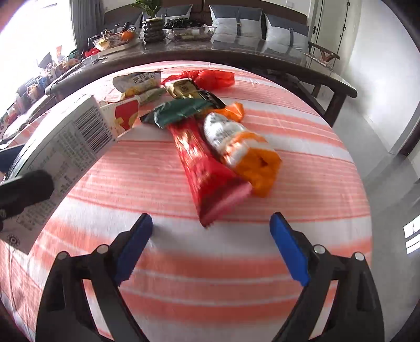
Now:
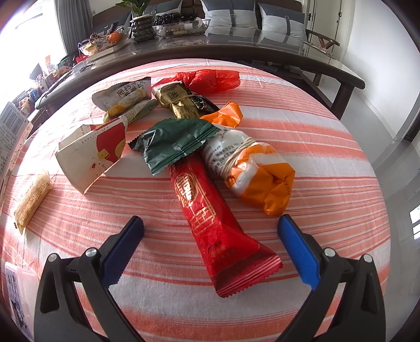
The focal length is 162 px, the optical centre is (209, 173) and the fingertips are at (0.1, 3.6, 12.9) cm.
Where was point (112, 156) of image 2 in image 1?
[126, 124]
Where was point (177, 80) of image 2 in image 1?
[184, 77]
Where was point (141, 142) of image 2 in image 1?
[151, 115]
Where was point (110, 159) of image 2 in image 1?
[124, 126]
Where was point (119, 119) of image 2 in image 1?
[134, 97]
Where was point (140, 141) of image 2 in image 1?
[150, 114]
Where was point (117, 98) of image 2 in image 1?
[133, 83]
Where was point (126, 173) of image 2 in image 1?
[136, 137]
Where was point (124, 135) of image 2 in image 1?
[137, 109]
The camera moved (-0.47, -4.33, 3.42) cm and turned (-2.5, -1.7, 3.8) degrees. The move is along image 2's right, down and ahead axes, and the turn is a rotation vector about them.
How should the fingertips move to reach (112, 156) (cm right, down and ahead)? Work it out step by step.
Same point in image 1: (126, 124)
Lens distortion: too large to triangulate
Depth ≈ 13.7 cm
Right of the camera ≈ -9.4 cm
Down from the camera ≈ -1.7 cm
From the fingertips = (right, down, depth) − fingertips = (-9.4, -1.7, 13.7) − (0.1, 3.6, 12.9) = (-9.5, -5.3, 0.8) cm
Would the fingertips close on that exact spot? no
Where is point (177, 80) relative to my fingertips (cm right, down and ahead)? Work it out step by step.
Same point in image 1: (184, 77)
Lens distortion: too large to triangulate
Depth ≈ 18.5 cm
Right of the camera ≈ -4.3 cm
Down from the camera ≈ -12.3 cm
From the fingertips = (right, down, depth) − fingertips = (-4.3, -12.3, 18.5) − (0.1, 3.6, 12.9) = (-4.4, -15.9, 5.6) cm
Would the fingertips close on that exact spot? no
